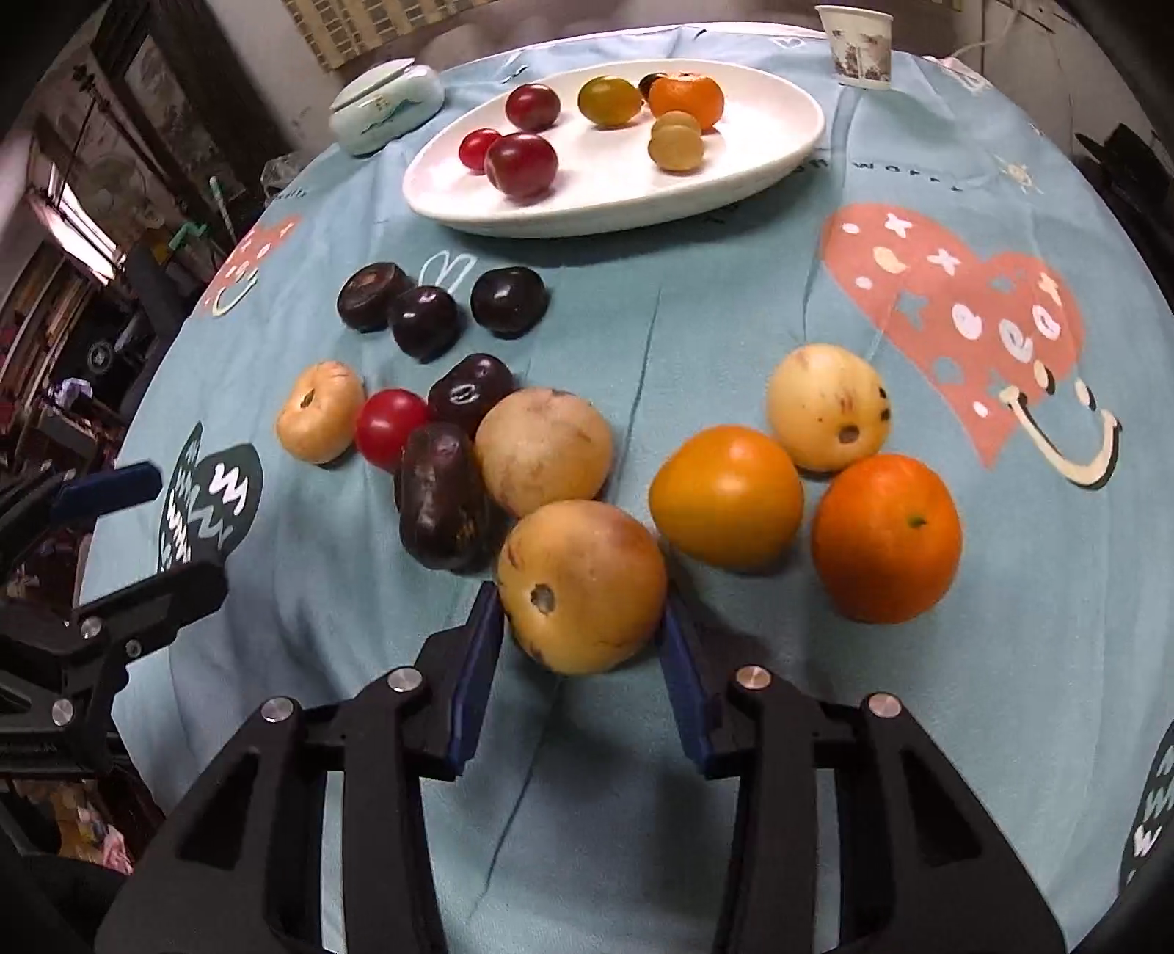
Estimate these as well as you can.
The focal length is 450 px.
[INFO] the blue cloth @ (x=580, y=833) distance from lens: 10.1 centimetres
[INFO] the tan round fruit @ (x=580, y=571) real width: 4.1 centimetres
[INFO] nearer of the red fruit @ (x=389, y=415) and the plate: the red fruit
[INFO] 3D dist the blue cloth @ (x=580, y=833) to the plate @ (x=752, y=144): 32.2 centimetres
